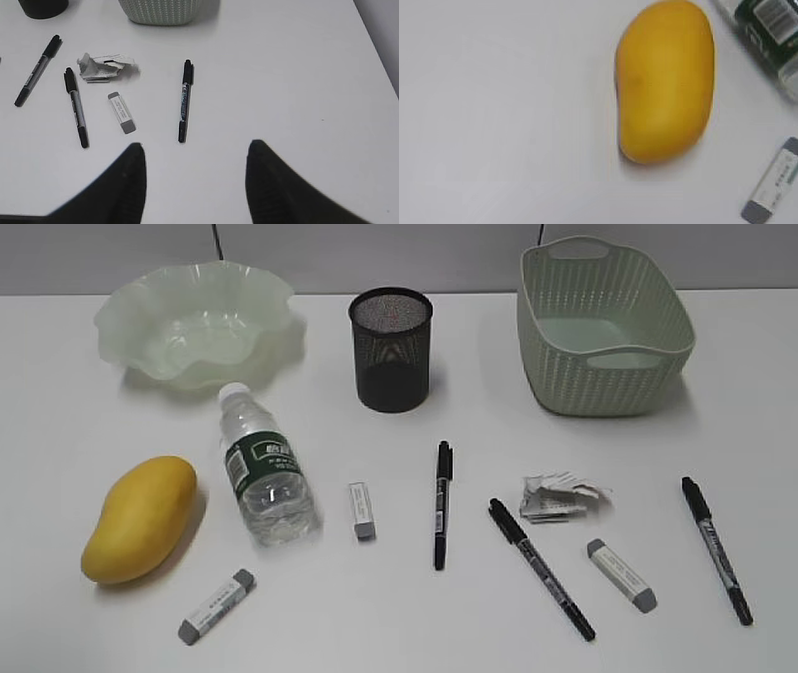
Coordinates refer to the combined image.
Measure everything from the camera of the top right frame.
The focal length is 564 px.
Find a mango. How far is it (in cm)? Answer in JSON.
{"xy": [666, 80], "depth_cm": 35.2}
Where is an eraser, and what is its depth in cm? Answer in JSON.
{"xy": [774, 182], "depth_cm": 37.3}
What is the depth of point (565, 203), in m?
0.377
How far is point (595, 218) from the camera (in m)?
0.373
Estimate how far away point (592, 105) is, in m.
0.402
